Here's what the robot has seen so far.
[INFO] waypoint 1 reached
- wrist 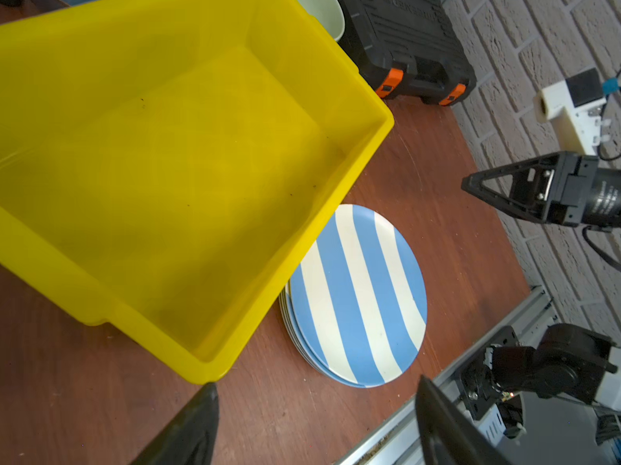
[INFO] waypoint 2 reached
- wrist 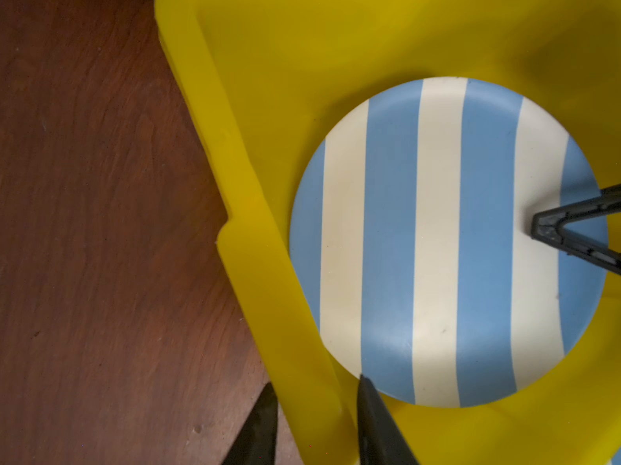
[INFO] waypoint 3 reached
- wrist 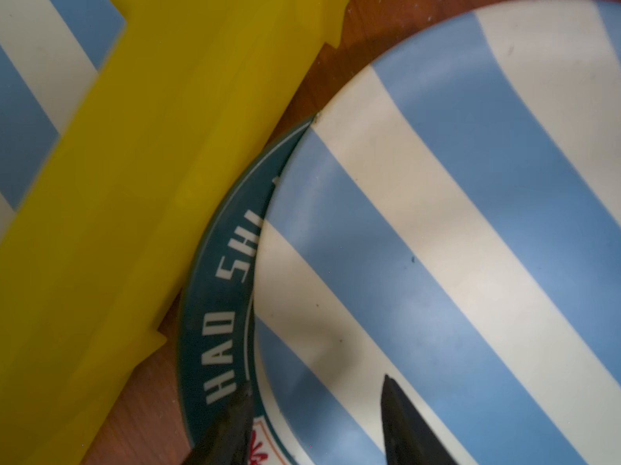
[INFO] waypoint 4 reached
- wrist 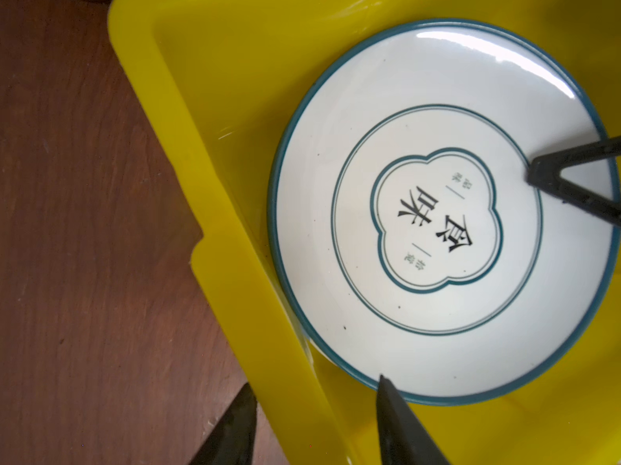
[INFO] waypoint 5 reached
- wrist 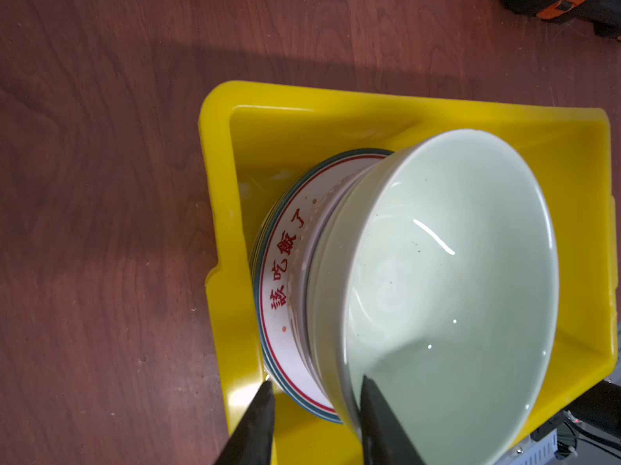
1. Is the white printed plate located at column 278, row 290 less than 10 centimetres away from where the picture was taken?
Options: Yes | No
No
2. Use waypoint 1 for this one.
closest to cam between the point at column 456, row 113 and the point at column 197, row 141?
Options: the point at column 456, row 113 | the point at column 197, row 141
the point at column 197, row 141
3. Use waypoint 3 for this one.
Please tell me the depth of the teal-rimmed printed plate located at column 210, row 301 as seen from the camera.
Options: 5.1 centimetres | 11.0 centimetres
11.0 centimetres
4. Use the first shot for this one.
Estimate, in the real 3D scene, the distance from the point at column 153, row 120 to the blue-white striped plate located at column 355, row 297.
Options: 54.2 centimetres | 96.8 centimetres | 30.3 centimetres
30.3 centimetres
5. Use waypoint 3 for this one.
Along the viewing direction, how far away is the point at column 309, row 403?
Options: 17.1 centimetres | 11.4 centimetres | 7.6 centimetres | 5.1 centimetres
11.4 centimetres
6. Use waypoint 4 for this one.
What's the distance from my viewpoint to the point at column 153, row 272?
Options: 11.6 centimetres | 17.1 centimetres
17.1 centimetres
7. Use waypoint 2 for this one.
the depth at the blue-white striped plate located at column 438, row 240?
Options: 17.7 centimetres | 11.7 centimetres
17.7 centimetres
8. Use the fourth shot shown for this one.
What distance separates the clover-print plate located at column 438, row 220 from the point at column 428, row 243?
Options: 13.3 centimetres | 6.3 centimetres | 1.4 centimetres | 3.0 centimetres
1.4 centimetres
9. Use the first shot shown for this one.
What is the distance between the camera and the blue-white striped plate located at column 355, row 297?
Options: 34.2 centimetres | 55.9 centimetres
34.2 centimetres
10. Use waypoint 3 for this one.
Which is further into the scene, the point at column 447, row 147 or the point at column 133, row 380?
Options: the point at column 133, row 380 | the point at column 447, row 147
the point at column 133, row 380
